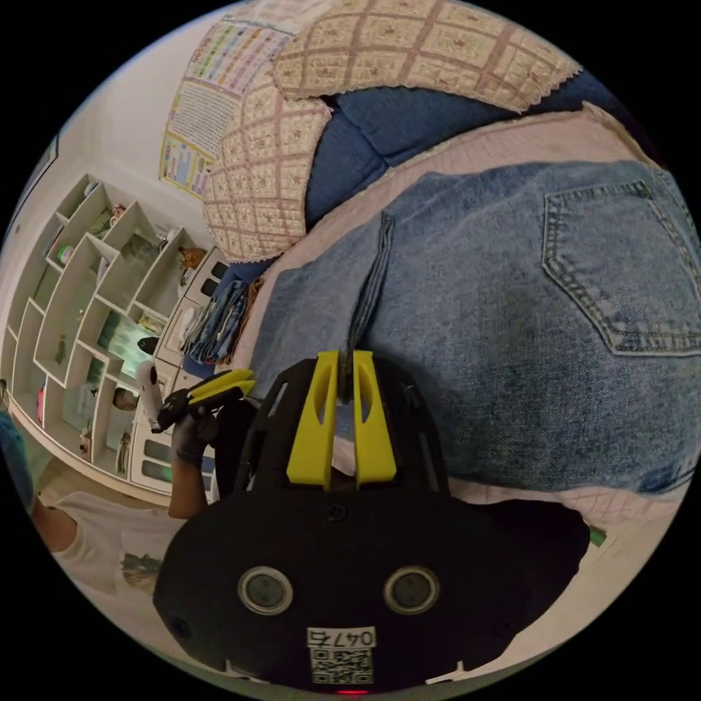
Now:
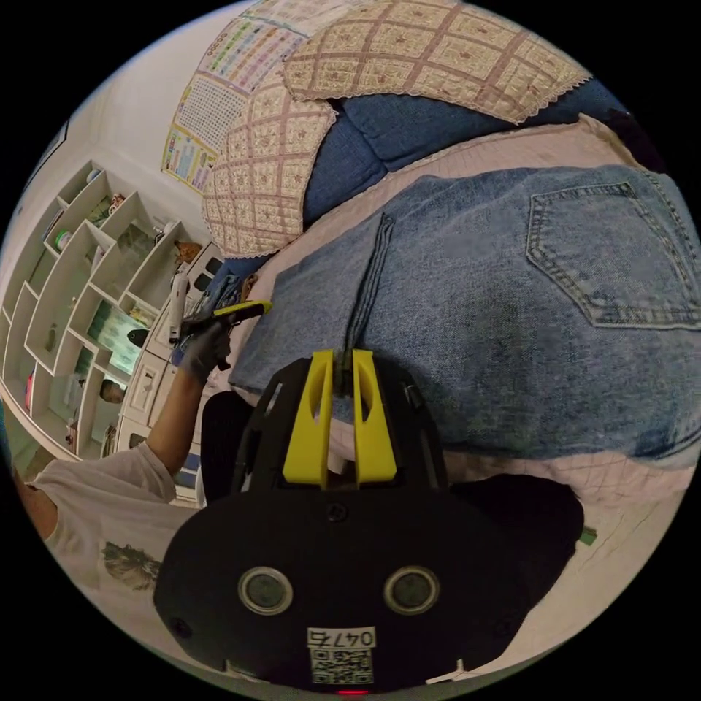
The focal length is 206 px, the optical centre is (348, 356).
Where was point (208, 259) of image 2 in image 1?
[213, 264]
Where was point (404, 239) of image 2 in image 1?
[409, 244]
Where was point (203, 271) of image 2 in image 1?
[209, 276]
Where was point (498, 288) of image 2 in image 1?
[513, 306]
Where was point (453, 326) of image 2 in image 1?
[464, 348]
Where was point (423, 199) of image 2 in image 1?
[428, 199]
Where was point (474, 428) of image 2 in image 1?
[483, 462]
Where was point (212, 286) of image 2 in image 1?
[219, 291]
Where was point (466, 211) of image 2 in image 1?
[475, 212]
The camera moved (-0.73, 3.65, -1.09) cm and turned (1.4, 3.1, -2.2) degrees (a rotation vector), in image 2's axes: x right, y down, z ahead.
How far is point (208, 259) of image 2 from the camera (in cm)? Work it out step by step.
In image 1: (213, 264)
Lens distortion: too large to triangulate
Depth ≈ 188.9 cm
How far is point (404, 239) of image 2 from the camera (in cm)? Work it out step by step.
In image 1: (409, 244)
Lens distortion: too large to triangulate
Depth ≈ 35.0 cm
